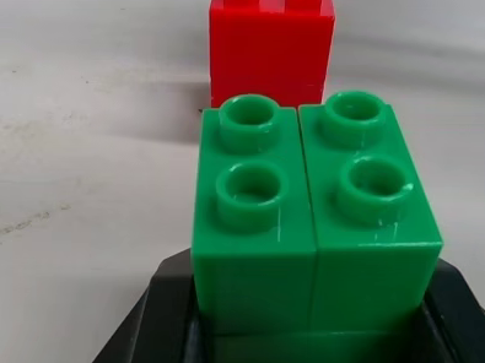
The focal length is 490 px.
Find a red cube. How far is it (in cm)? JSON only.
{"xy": [270, 30], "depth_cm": 11.7}
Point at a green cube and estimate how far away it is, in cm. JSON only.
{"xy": [313, 218], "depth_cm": 6.8}
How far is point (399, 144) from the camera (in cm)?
8.1
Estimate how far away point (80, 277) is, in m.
0.10
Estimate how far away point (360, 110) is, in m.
0.09
